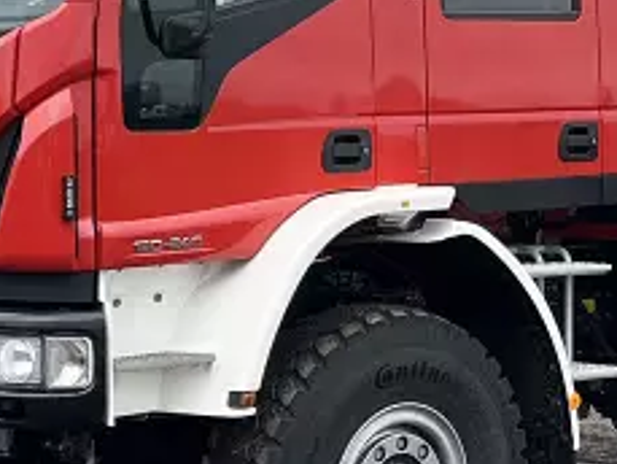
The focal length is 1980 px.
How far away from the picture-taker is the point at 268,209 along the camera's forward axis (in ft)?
20.2

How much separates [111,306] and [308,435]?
721mm

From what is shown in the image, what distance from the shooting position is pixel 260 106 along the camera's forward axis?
6.15 m

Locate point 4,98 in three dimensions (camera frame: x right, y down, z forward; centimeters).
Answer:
(-87, -39, 580)

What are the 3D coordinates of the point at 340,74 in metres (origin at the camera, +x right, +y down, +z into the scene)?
(0.10, -0.50, 6.32)

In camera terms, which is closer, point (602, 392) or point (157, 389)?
point (157, 389)

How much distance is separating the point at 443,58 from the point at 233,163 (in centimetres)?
90

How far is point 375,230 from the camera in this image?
646 cm

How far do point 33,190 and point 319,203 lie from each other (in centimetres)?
92

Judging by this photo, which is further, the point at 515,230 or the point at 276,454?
the point at 515,230

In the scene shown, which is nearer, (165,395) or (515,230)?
(165,395)

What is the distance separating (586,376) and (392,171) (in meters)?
1.16

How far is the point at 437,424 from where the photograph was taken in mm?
6453

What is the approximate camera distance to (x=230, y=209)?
6.09m

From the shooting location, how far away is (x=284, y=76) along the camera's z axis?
620 cm

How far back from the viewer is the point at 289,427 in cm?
605

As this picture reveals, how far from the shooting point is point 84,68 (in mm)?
5800

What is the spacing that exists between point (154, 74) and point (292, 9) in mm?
543

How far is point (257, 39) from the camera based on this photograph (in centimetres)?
614

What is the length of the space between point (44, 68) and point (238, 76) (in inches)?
24.8

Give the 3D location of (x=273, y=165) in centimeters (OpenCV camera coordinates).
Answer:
(-11, -21, 620)
